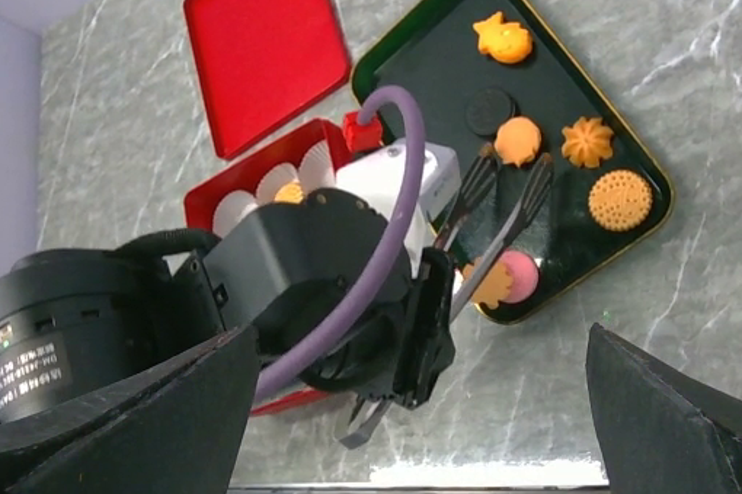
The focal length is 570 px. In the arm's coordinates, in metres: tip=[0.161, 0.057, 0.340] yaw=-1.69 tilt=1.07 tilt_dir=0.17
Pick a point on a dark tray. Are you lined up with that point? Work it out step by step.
Dark tray: at (620, 125)
Where the gripper would land, going straight down: (636, 341)
Offset right in the picture ≈ -0.002 m
Offset up in the picture ≈ 0.170 m
Picture right, in the arm's axes = (cos(yaw), sin(yaw)) = (cos(-1.69), sin(-1.69)) = (-0.119, -0.993)
Picture up, in the arm's axes = (-sin(yaw), cos(yaw)) = (0.993, -0.119)
Move = offset right × picture right + offset up × picture up = -0.002 × (-0.119, -0.993) + 0.170 × (0.993, -0.119) = (0.169, -0.018) m
New position = tip + move = (0.161, 0.057) + (0.169, -0.018) = (0.330, 0.039) m
Distance to move = √(0.169² + (-0.018)²) = 0.170 m
Lined up (within 0.02 m)? 0.170 ≥ 0.02, so no
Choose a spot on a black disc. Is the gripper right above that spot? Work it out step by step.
Black disc: at (489, 109)
Where the gripper would land, going straight down: (636, 341)
Offset right in the picture ≈ -0.119 m
Offset up in the picture ≈ 0.208 m
Picture right, in the arm's axes = (cos(yaw), sin(yaw)) = (cos(-1.69), sin(-1.69)) = (-0.119, -0.993)
Picture up, in the arm's axes = (-sin(yaw), cos(yaw)) = (0.993, -0.119)
Move = offset right × picture right + offset up × picture up = -0.119 × (-0.119, -0.993) + 0.208 × (0.993, -0.119) = (0.221, 0.093) m
New position = tip + move = (0.161, 0.057) + (0.221, 0.093) = (0.382, 0.150) m
Distance to move = √(0.221² + 0.093²) = 0.240 m
Lined up (within 0.02 m)? 0.240 ≥ 0.02, so no
